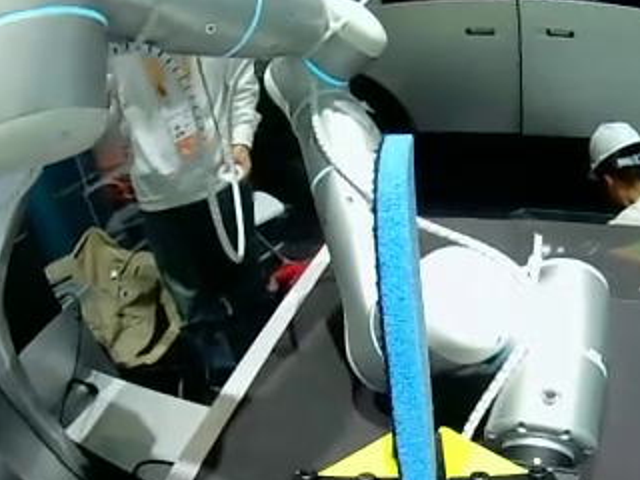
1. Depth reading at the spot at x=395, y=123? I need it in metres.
2.49
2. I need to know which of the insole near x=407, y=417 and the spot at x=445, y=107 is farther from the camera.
spot at x=445, y=107
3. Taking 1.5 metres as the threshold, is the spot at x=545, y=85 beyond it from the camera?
Yes.
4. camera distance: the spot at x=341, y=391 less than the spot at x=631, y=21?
Yes.
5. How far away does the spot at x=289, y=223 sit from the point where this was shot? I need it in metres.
2.48
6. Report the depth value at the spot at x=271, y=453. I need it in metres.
0.44
